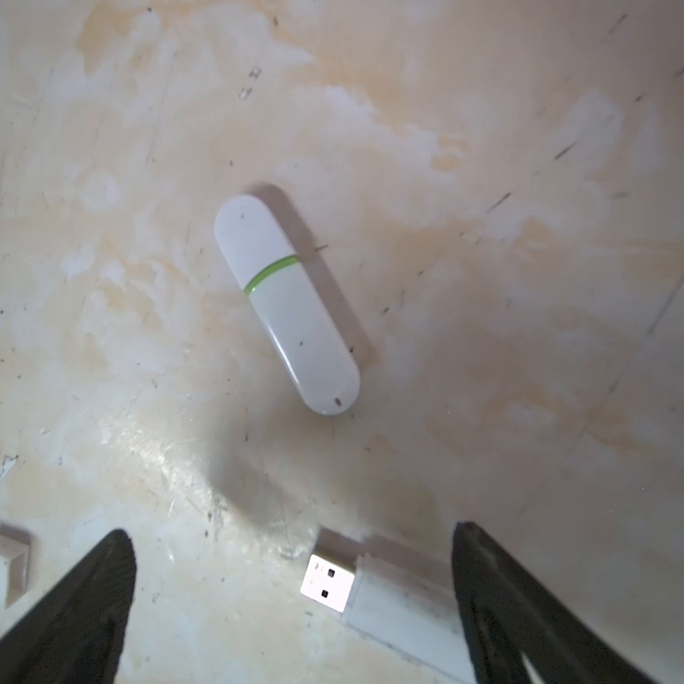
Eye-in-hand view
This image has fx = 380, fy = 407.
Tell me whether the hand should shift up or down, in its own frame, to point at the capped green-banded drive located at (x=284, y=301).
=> up
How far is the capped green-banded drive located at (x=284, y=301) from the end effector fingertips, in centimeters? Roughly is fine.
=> 6 cm
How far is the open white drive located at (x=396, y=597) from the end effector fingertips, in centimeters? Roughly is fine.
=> 3 cm
